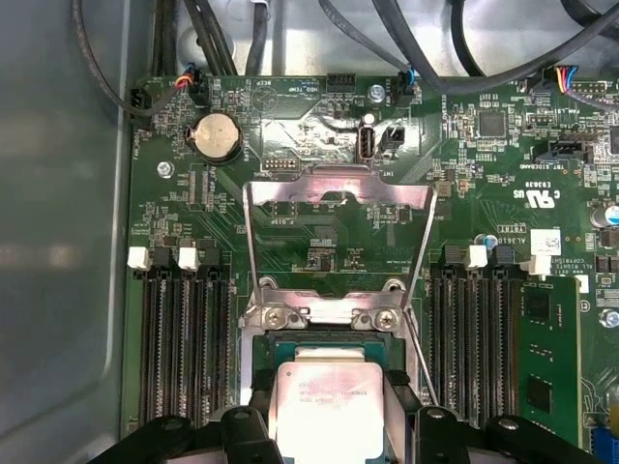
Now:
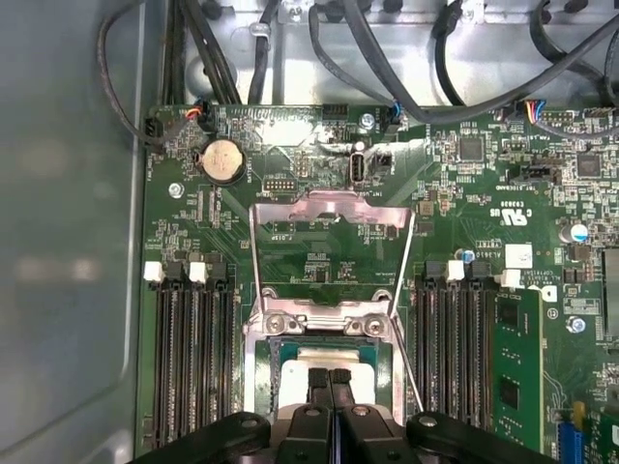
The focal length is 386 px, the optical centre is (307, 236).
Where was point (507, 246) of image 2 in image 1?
[532, 231]
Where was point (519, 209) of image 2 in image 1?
[546, 190]
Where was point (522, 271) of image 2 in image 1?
[551, 258]
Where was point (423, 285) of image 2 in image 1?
[440, 274]
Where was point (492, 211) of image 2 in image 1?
[516, 192]
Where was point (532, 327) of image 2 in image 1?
[567, 319]
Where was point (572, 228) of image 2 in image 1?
[606, 211]
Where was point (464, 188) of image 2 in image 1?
[485, 166]
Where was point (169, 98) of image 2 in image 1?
[159, 70]
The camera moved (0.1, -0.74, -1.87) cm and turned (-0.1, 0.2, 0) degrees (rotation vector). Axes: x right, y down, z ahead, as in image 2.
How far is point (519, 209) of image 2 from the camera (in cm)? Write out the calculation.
In image 1: (546, 190)
Lens distortion: small
With the camera's turn undone = (546, 190) rotated by (0.1, -0.2, 0) degrees = (544, 189)
Disparity in x = 544 - 519 = 25 px
Pixels from centre = 544 - 307 = 237 px
Depth = (focal length * move right - pixels from centre * move ahead) / disparity = (386 * 0.1 - 237 * (-1.87)) / 25 = (38.6 - (-443.19)) / 25 = 481.79 / 25 = 19.3 cm
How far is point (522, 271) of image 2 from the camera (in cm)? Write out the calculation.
In image 1: (551, 258)
Lens distortion: small
With the camera's turn undone = (551, 258) rotated by (0.1, -0.2, 0) degrees = (549, 257)
Disparity in x = 549 - 522 = 27 px
Pixels from centre = 549 - 307 = 242 px
Depth = (focal length * move right - pixels from centre * move ahead) / disparity = (386 * 0.1 - 242 * (-1.87)) / 27 = (38.6 - (-452.54)) / 27 = 491.14 / 27 = 18.2 cm
